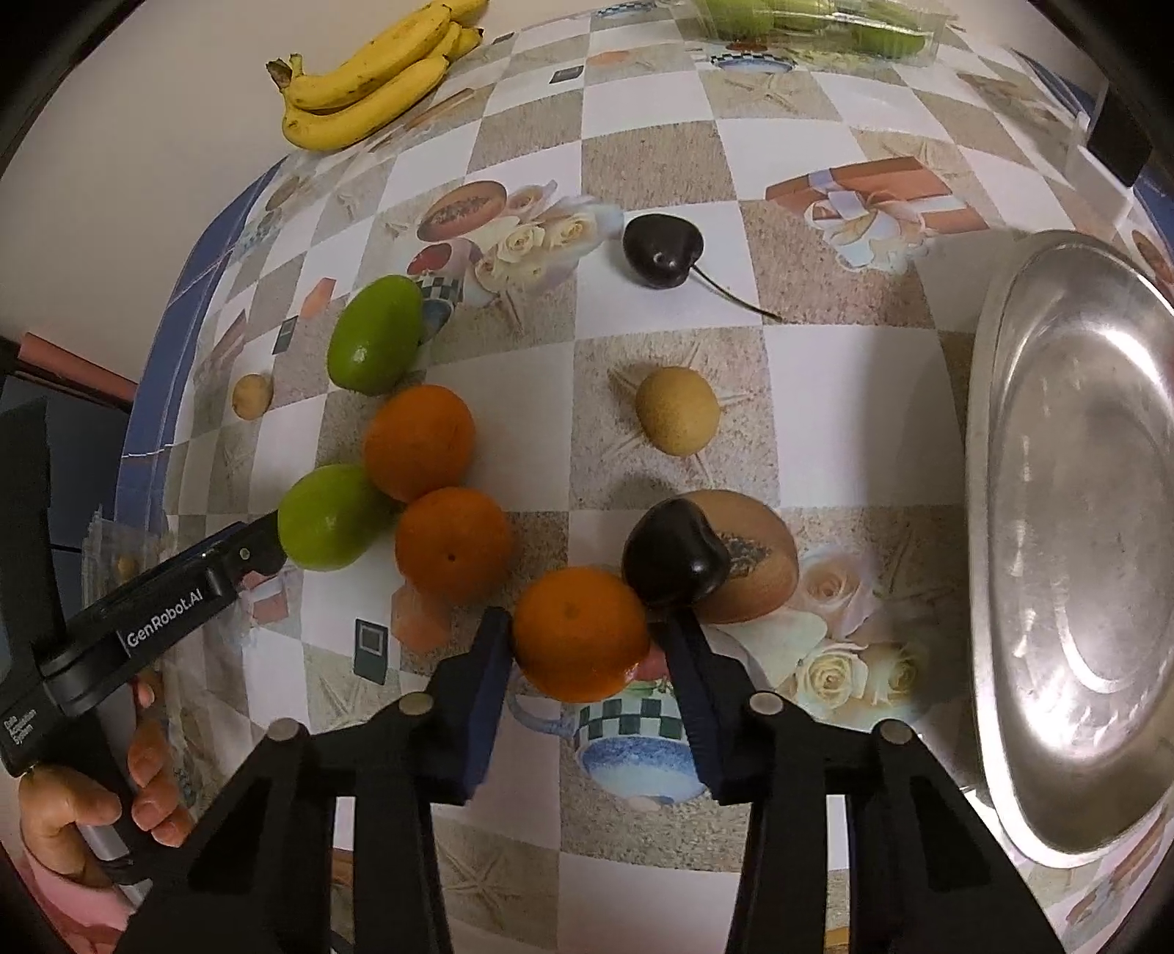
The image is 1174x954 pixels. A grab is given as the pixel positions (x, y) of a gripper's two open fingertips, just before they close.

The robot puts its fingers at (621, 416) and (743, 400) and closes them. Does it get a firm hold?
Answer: Yes

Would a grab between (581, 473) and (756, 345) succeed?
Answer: Yes

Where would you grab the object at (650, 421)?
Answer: [[612, 441], [752, 398]]

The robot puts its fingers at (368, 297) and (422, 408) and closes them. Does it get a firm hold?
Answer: Yes

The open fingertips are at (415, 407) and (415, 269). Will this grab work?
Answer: No

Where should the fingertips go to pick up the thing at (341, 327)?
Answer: [[354, 431], [445, 263]]

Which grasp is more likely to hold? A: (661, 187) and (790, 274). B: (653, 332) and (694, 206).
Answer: B

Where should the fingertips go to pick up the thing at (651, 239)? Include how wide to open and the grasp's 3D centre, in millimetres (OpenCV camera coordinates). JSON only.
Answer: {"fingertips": [[602, 276], [734, 248]], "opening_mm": 50, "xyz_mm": [30, -88, 143]}

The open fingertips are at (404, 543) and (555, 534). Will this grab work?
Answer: Yes

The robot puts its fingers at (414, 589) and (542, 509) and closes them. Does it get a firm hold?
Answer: Yes

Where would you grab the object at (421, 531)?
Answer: [[465, 635], [482, 462]]

